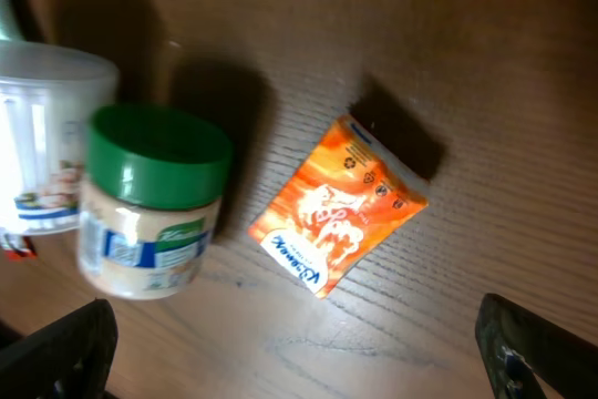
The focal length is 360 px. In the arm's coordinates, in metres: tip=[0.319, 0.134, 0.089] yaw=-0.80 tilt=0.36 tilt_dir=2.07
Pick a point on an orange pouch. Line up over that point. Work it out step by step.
Orange pouch: at (348, 200)
Spot straight below the gripper: (343, 231)
Gap right in the image ≈ 0.002 m
Gap up in the image ≈ 0.015 m
Image right, in the arm's axes = (cos(yaw), sin(yaw)) = (cos(-0.80), sin(-0.80)) = (0.697, -0.717)
Image up, in the arm's axes = (-sin(yaw), cos(yaw)) = (0.717, 0.697)
Move = gap right × image right + gap up × image up = 0.002 × (0.697, -0.717) + 0.015 × (0.717, 0.697) = (0.012, 0.009) m
Goal = tip + move = (0.319, 0.134) + (0.012, 0.009) = (0.331, 0.143) m
Length of the move = √(0.012² + 0.009²) = 0.015 m
Lined up before the move (within 0.02 m)? 0.015 < 0.02, so yes
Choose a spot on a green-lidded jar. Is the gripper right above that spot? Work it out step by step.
Green-lidded jar: at (161, 153)
Spot straight below the gripper: (343, 231)
Gap right in the image ≈ -0.074 m
Gap up in the image ≈ 0.033 m
Image right, in the arm's axes = (cos(yaw), sin(yaw)) = (cos(-0.80), sin(-0.80)) = (0.697, -0.717)
Image up, in the arm's axes = (-sin(yaw), cos(yaw)) = (0.717, 0.697)
Move = gap right × image right + gap up × image up = -0.074 × (0.697, -0.717) + 0.033 × (0.717, 0.697) = (-0.028, 0.076) m
Goal = tip + move = (0.319, 0.134) + (-0.028, 0.076) = (0.291, 0.210) m
Length of the move = √((-0.028)² + 0.076²) = 0.081 m
Lined up (within 0.02 m)? 0.081 ≥ 0.02, so no
